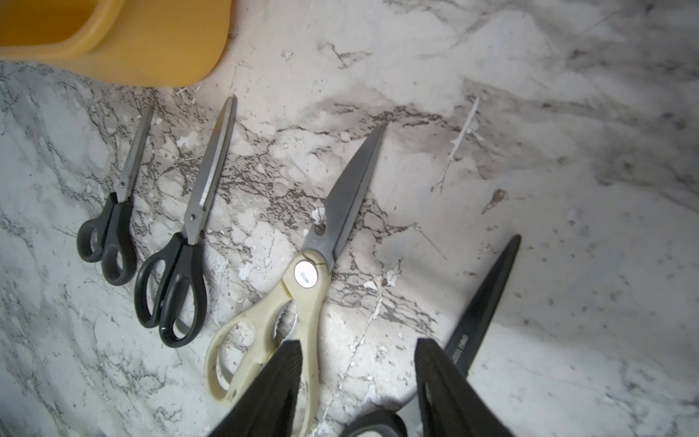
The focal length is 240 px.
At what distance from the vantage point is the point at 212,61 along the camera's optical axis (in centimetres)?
15.2

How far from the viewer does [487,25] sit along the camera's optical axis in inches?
4.40

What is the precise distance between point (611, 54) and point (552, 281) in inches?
3.52

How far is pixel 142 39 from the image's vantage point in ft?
0.388

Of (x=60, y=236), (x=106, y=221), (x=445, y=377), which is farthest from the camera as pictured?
(x=60, y=236)

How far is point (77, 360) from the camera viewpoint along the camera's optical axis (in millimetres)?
226

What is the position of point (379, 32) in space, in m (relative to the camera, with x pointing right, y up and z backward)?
(0.016, 0.089, -0.127)

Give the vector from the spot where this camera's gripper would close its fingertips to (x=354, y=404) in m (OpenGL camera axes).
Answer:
(0.002, -0.049, -0.045)

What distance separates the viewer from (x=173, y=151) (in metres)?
0.178

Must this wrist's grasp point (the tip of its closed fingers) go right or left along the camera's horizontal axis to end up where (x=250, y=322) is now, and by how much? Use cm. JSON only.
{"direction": "left", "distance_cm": 6.0}

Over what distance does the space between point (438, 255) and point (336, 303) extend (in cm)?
6.2

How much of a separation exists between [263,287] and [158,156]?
0.124 meters

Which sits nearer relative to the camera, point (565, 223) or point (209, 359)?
point (565, 223)

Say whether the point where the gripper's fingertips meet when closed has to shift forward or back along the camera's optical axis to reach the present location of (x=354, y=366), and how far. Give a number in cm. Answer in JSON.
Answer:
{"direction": "forward", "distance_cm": 4.4}

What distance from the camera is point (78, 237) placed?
0.668 feet

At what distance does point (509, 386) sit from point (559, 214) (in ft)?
0.253

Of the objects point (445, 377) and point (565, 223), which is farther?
point (565, 223)

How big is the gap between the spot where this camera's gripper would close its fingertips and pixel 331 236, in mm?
57

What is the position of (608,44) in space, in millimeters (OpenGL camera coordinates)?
(105, 65, -99)

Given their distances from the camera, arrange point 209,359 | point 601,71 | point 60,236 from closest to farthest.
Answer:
1. point 601,71
2. point 209,359
3. point 60,236

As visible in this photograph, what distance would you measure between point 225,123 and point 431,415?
17.6 centimetres

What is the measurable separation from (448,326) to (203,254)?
162mm

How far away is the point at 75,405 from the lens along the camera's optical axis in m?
0.230

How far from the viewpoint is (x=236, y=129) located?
0.159 meters

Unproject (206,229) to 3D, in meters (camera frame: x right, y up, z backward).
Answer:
(-0.100, -0.008, -0.171)

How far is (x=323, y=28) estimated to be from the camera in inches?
5.40

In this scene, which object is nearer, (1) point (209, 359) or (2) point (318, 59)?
(2) point (318, 59)
